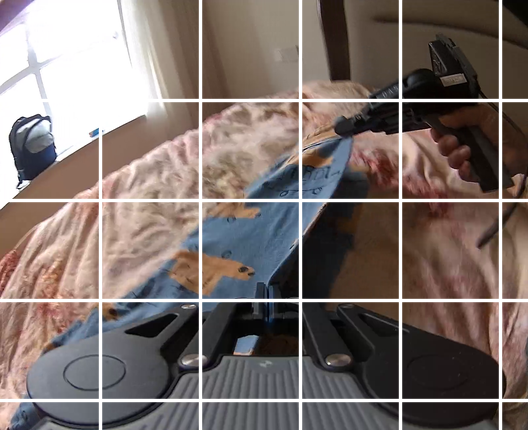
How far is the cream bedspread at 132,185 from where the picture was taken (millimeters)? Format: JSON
{"answer_mm": 408}
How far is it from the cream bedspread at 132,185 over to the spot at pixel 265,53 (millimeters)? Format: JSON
{"answer_mm": 1259}
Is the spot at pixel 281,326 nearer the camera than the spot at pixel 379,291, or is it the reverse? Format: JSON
{"answer": "spot at pixel 281,326"}
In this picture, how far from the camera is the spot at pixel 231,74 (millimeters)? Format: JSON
{"answer_mm": 1447}
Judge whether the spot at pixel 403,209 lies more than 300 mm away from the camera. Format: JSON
{"answer": false}
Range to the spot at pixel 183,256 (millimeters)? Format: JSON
{"answer_mm": 250}
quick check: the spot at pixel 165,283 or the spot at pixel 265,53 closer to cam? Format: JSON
{"answer": "spot at pixel 165,283"}
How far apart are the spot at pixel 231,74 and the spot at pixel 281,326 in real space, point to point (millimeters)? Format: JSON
{"answer_mm": 1769}
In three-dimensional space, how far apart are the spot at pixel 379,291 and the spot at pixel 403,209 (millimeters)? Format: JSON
{"answer_mm": 115}
